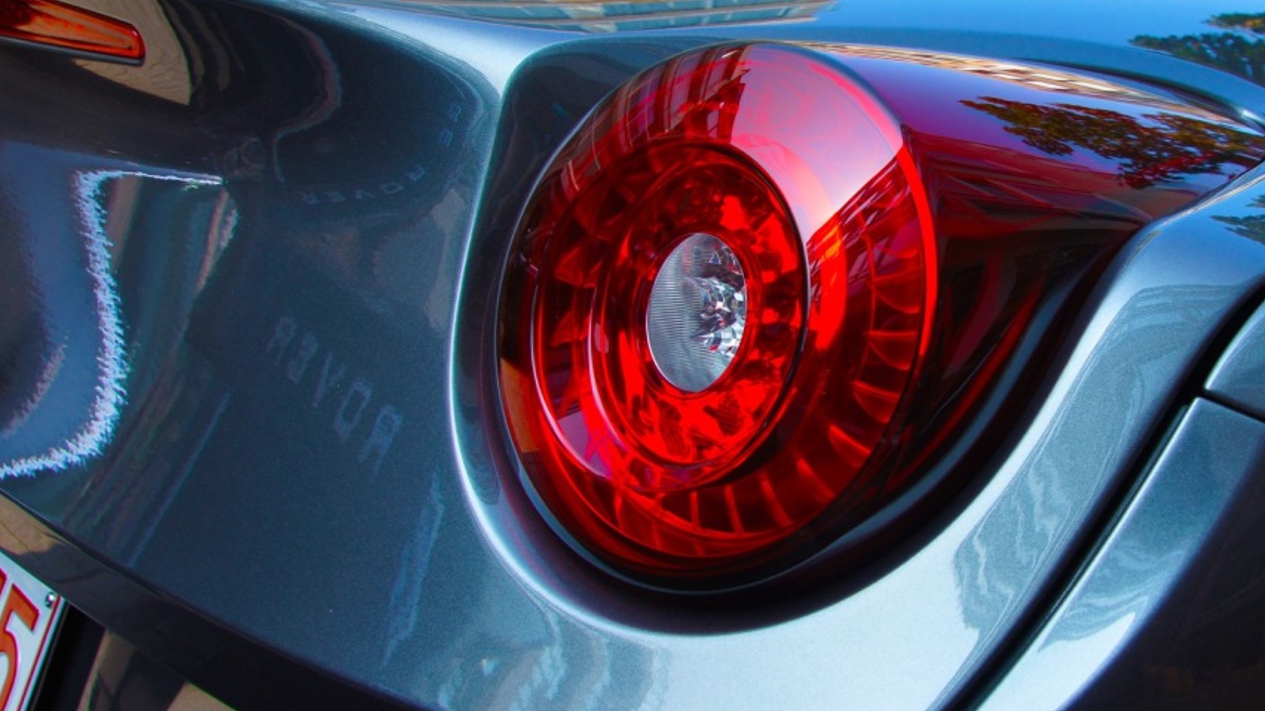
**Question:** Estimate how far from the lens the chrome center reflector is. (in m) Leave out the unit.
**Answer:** 0.738

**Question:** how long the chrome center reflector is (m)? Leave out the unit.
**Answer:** 0.058

